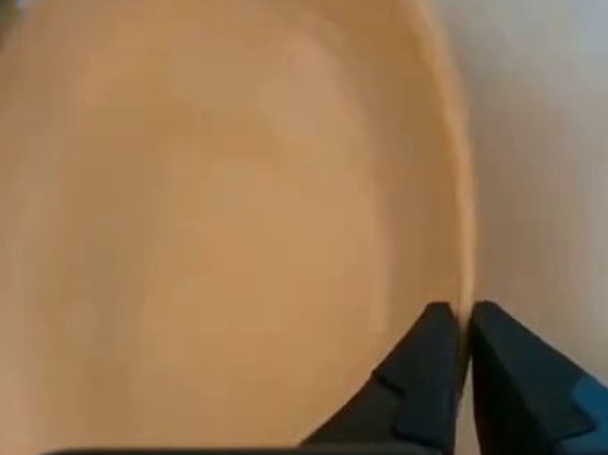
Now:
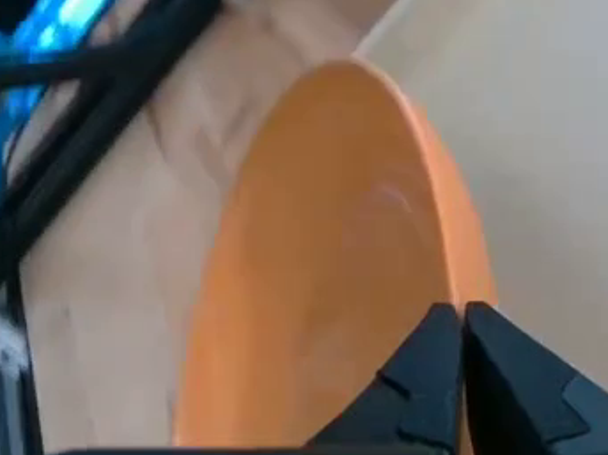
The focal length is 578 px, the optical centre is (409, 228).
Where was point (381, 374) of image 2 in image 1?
on the gripper
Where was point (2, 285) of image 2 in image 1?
hidden
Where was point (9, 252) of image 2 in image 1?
hidden
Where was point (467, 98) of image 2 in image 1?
out of view
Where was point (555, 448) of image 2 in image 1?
on the gripper
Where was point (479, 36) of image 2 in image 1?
out of view
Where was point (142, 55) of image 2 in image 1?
out of view
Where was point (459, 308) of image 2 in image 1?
on the gripper
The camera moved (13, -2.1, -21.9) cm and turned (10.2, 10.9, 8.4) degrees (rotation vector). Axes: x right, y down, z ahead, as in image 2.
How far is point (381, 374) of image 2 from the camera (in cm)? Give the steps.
In image 1: it moves with the camera, so can't triangulate
Estimated depth ≈ 7.5 cm
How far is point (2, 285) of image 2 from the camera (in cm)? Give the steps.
In image 1: hidden, so can't triangulate
Estimated depth ≈ 49.2 cm
